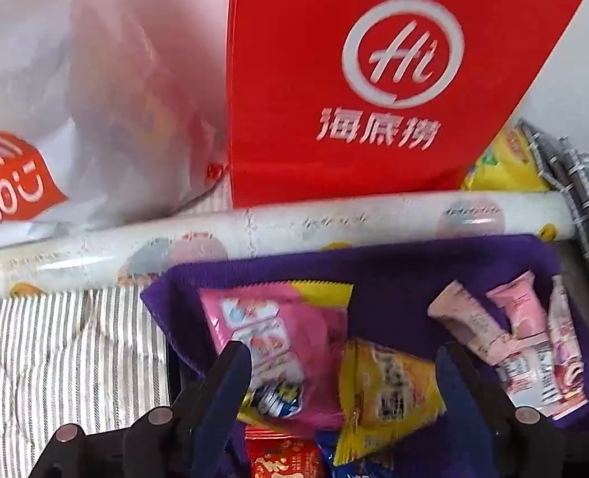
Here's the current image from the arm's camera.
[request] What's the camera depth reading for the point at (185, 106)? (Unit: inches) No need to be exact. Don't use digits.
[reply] Ten inches.
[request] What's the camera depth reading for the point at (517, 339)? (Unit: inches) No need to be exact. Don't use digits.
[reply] Nine inches.
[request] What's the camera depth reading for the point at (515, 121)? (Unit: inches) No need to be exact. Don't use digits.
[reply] Fifteen inches.
